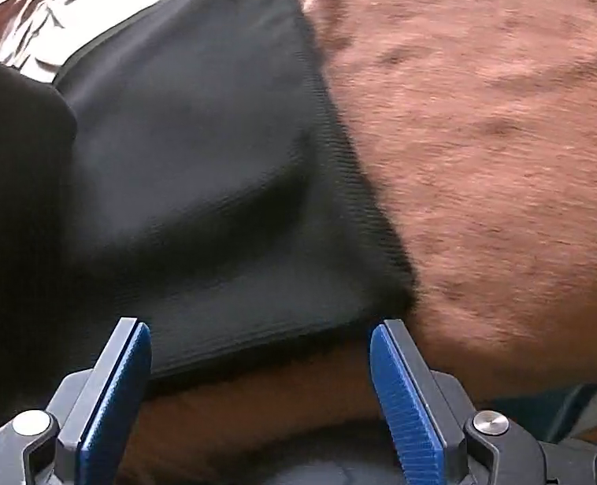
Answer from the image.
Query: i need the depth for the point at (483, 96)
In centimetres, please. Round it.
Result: 20cm.
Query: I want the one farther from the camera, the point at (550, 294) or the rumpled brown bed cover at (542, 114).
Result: The rumpled brown bed cover at (542, 114).
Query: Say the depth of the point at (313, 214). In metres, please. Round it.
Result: 0.19m.
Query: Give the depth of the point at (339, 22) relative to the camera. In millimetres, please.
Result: 264mm.
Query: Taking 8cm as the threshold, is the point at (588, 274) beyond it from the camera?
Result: Yes.
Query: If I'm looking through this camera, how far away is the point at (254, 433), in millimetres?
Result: 201mm.
